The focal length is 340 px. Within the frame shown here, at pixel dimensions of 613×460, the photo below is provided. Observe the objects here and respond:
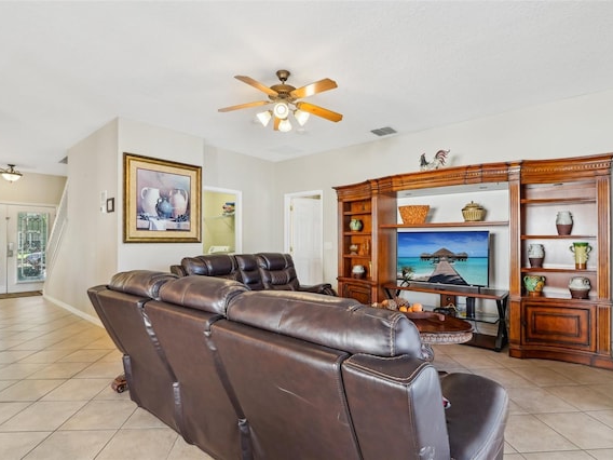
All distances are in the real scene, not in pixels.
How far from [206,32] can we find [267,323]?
7.55 feet

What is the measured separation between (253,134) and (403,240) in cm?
264

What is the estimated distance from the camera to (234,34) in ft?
8.42

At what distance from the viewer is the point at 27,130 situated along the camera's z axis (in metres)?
4.82

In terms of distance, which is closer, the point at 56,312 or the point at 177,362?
the point at 177,362

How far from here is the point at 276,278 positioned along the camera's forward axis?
4497 millimetres

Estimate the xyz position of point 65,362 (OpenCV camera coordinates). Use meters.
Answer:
(-2.39, 1.31, 3.43)

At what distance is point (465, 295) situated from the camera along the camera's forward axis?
3.79 meters

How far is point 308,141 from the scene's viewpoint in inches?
212

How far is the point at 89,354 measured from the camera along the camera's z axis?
3638mm

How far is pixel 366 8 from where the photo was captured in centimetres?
228

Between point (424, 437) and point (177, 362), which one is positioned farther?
point (177, 362)

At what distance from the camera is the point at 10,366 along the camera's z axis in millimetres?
3324

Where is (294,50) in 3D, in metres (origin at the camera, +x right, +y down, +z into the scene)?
(-0.10, -1.46, 2.78)

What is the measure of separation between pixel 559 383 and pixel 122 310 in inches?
134

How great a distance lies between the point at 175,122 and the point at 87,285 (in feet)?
8.86

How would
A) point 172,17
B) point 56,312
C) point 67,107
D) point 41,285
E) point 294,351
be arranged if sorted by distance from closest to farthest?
point 294,351
point 172,17
point 67,107
point 56,312
point 41,285

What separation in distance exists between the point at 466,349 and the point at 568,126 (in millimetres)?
2657

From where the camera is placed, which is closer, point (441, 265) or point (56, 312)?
point (441, 265)

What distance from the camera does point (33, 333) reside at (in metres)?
4.46

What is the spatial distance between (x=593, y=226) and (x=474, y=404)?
329 centimetres

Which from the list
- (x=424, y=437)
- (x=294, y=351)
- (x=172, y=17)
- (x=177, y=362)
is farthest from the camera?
(x=172, y=17)

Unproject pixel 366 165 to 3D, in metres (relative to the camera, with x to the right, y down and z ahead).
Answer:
(0.95, -1.01, 5.35)
